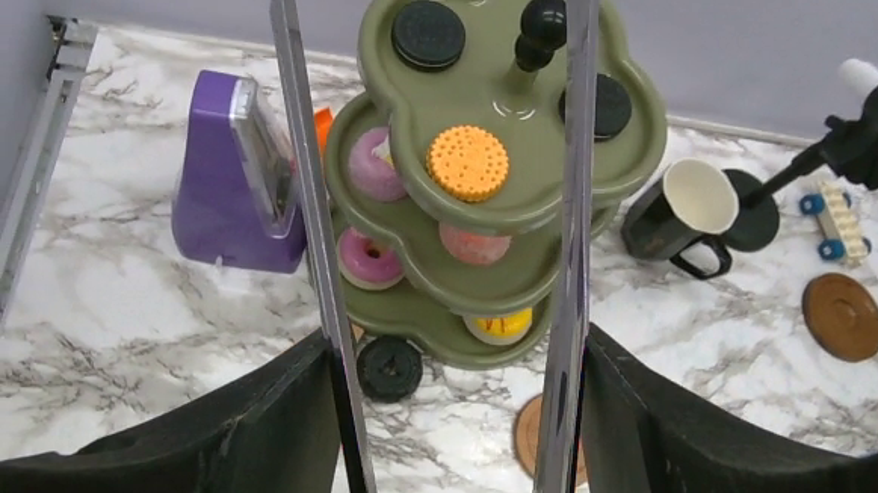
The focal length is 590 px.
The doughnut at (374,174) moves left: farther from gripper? Yep
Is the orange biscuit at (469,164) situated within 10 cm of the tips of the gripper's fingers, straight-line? Nope
